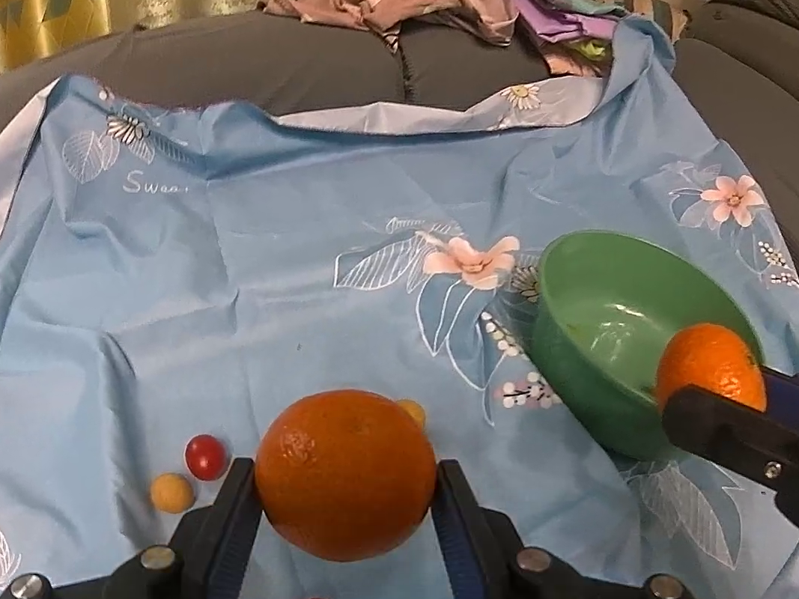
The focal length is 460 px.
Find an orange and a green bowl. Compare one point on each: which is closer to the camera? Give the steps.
Orange: at (344, 466), depth ≈ 9.9 cm
Green bowl: at (614, 300), depth ≈ 37.3 cm
Depths: 9.9 < 37.3
Closer: orange
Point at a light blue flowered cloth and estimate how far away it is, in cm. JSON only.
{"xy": [148, 279], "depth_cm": 36.1}
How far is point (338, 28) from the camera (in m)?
0.543
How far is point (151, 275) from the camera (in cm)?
36.3
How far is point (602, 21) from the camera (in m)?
0.527
